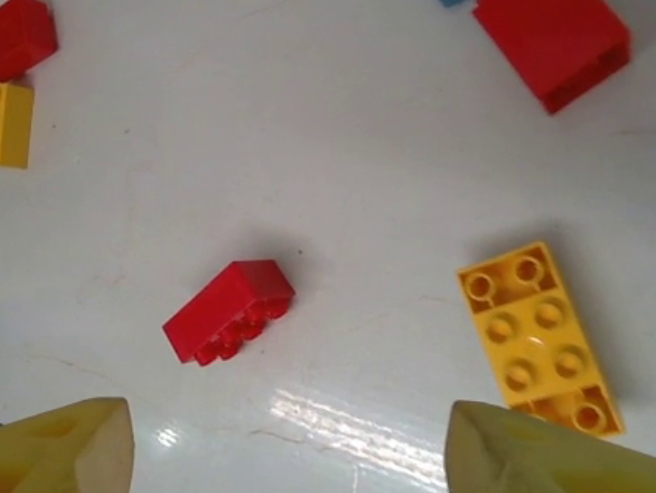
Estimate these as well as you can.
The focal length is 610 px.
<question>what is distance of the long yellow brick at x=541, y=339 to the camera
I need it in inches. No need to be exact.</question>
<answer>8 in</answer>
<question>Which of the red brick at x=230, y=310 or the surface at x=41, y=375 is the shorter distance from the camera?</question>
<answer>the red brick at x=230, y=310</answer>
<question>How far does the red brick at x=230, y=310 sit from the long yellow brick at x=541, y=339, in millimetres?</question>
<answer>115 mm</answer>
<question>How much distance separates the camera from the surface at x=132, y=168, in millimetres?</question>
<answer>311 mm</answer>
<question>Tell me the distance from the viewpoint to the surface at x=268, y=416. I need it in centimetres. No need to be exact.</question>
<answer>27 cm</answer>
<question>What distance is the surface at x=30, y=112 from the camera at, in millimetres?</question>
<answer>347 mm</answer>
